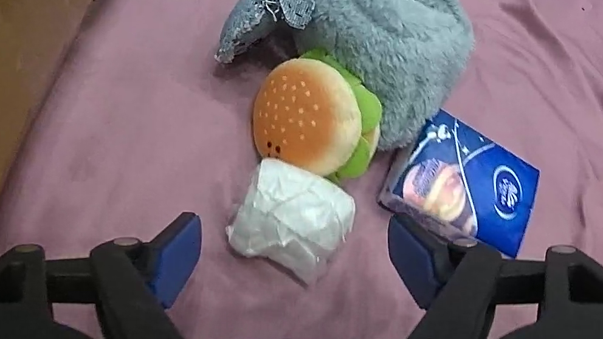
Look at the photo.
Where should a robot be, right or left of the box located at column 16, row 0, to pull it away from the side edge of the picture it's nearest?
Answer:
right
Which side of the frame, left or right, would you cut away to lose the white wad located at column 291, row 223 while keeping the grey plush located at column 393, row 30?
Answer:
left
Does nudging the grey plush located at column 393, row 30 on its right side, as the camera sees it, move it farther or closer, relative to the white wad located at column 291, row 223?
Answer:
closer
